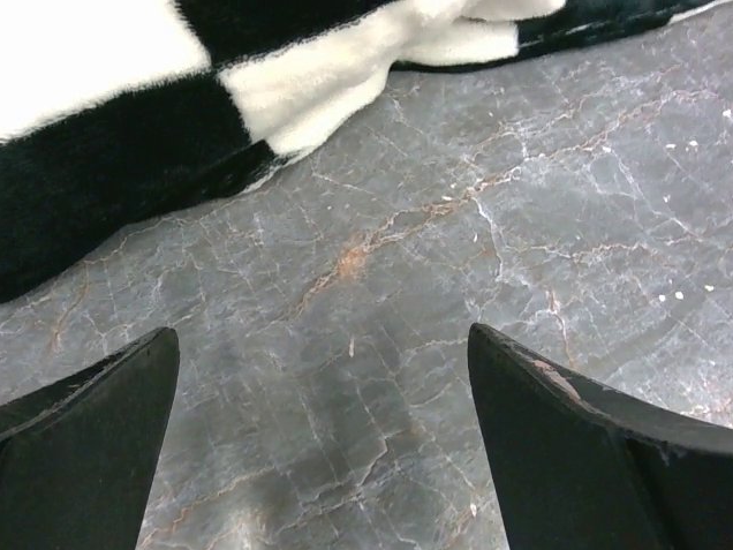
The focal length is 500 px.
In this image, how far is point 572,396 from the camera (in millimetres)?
96

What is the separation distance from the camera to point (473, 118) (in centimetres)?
23.8

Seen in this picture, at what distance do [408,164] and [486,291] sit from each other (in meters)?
0.067

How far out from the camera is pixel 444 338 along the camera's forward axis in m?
0.200

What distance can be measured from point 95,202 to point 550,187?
0.606 feet

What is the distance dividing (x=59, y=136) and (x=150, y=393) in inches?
2.97

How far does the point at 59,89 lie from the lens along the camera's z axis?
12.2 cm

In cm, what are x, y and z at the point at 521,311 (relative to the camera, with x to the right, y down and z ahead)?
(6.2, 1.5, 20.6)

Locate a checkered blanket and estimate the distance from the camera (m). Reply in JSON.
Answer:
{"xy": [6, 136], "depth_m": 0.127}

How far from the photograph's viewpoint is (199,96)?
0.460 ft

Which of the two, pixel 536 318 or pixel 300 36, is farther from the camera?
pixel 536 318

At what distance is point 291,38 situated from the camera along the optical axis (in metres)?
0.140

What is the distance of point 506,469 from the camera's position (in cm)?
12.1

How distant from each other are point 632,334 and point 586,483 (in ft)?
0.454

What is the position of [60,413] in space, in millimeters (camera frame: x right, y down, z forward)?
(-53, 24, 82)

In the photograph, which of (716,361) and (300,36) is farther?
(716,361)

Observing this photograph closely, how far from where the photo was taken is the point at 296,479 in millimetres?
178

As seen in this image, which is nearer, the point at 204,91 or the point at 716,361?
the point at 204,91
